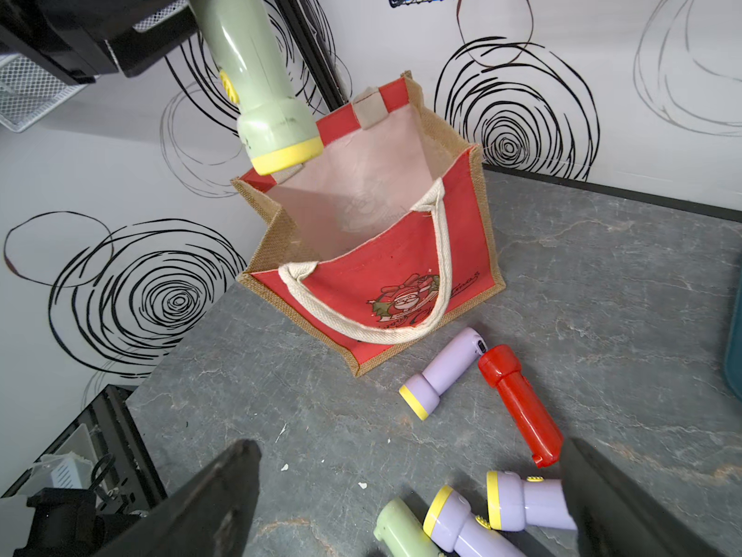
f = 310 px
Would moving the gripper right in the camera's view bring it closer to the red flashlight at <499, 364>? -> Yes
Which way should I slide the crop box to centre the red flashlight at <499, 364>, right or left? -> Right
If the lilac flashlight at <421, 391> and the handle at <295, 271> traded places, would the handle end up to the right or left of the lilac flashlight at <421, 391>? -> Right
If the arm slides the handle to the left in the image, does that move it toward or away from the lilac flashlight at <421, 391>? -> Away from
With y measured downward from the top of the image, whose center has the lower y number, the lilac flashlight at <421, 391> or the handle? -> The handle
